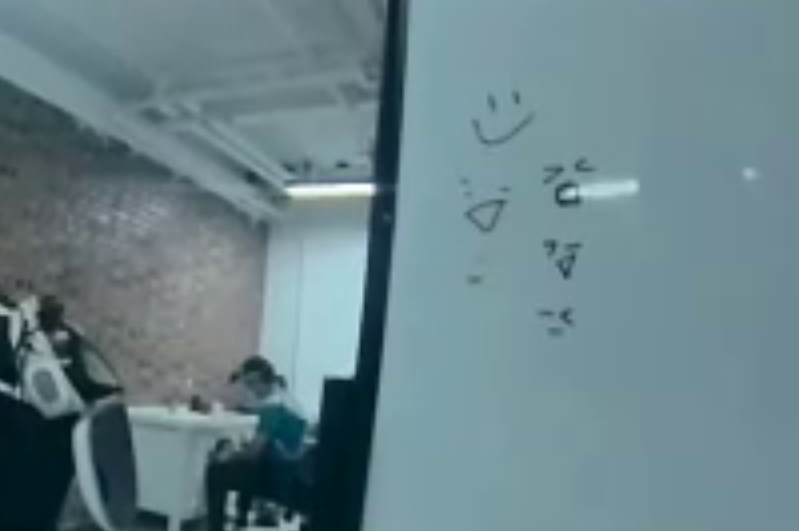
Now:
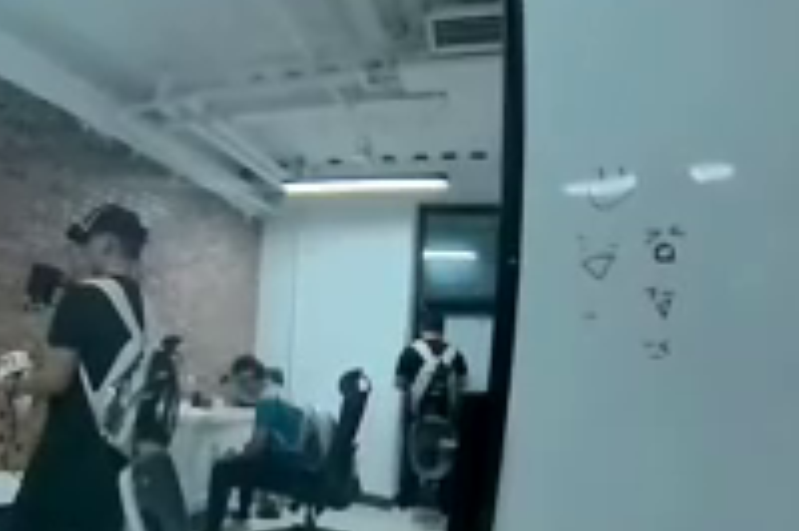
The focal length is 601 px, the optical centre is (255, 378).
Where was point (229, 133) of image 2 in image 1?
[231, 135]
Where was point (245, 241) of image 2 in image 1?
[250, 245]
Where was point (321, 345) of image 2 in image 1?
[325, 350]
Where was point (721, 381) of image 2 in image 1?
[641, 361]
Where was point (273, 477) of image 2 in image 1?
[268, 485]
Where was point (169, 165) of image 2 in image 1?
[170, 166]
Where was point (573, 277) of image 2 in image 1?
[456, 231]
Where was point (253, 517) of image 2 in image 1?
[250, 524]
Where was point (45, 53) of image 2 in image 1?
[40, 51]
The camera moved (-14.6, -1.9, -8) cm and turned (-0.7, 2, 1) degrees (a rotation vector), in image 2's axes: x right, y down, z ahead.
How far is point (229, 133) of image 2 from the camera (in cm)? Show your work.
In image 1: (231, 135)
Lens distortion: too large to triangulate
Estimated depth ≈ 377.6 cm
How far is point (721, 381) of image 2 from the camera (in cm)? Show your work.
In image 1: (641, 361)
Lens distortion: too large to triangulate
Estimated depth ≈ 38.4 cm
